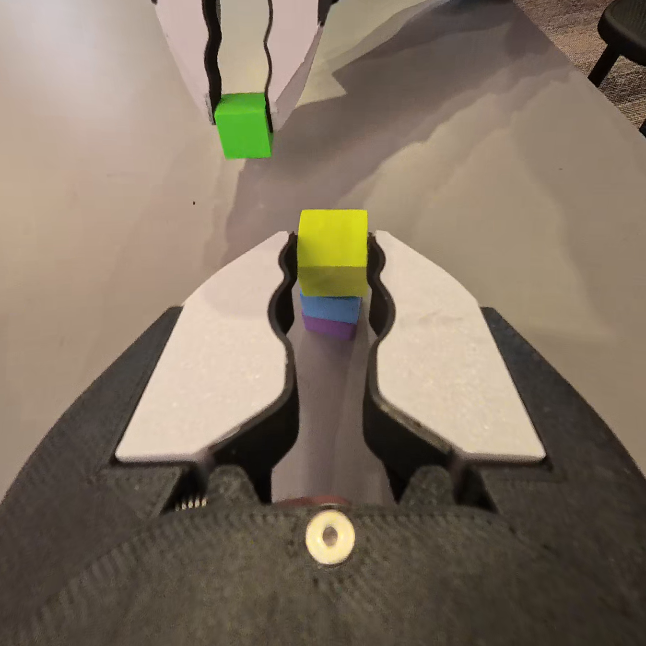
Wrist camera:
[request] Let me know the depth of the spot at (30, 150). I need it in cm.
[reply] 26.0 cm.
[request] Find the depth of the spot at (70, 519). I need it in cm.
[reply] 6.0 cm.
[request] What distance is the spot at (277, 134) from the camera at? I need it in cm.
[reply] 25.9 cm.
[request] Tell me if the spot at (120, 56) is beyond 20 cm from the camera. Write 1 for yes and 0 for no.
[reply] 1
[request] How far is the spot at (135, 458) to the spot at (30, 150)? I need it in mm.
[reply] 297 mm.
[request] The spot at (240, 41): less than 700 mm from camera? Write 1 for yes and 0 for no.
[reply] 1
